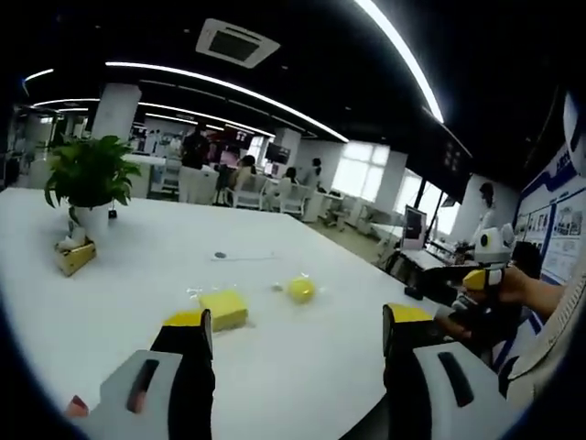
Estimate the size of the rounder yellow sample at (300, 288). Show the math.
Physical span ≈ 7.5 cm
Endpoints: (294, 278), (309, 301)
Span in the image = √((309 − 294)² + (301 − 278)²) = 27 px
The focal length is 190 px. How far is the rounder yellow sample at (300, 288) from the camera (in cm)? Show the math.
Distance = focal length × physical span / span in the image = 190 × 7.5 / 27 = 52.8 cm
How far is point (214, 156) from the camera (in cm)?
331.7
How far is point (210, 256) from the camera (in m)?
0.58
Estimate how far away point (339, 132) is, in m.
5.25
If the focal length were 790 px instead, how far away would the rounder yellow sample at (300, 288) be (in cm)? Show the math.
Distance = focal length × physical span / span in the image = 790 × 7.5 / 27 = 219.4 cm
